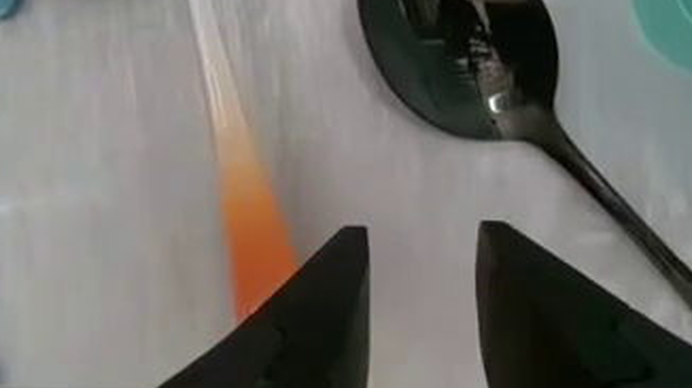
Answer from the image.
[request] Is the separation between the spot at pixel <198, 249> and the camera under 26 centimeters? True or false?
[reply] True
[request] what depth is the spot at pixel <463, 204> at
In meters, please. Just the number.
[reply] 0.16
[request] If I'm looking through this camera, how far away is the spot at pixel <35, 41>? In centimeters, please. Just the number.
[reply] 17
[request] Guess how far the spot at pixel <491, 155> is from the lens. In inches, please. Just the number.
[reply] 6
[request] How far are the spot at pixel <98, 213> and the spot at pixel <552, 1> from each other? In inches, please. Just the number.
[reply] 5
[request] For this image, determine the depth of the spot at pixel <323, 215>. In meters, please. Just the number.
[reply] 0.17
